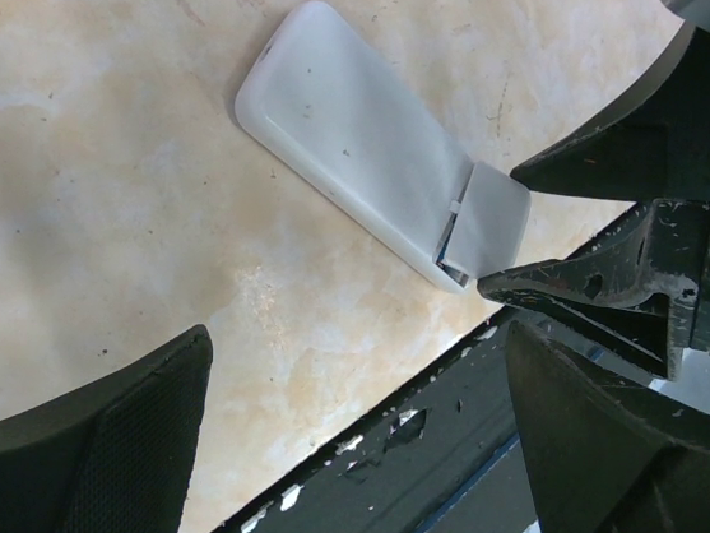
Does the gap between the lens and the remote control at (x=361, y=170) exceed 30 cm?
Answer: Nope.
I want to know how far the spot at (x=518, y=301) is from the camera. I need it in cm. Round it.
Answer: 22 cm.
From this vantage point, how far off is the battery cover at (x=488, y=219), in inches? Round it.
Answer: 9 in.
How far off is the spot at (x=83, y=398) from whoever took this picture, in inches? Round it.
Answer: 4 in.
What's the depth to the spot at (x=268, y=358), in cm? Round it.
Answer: 21 cm.
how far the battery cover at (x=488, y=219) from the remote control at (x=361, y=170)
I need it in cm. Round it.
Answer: 7 cm.
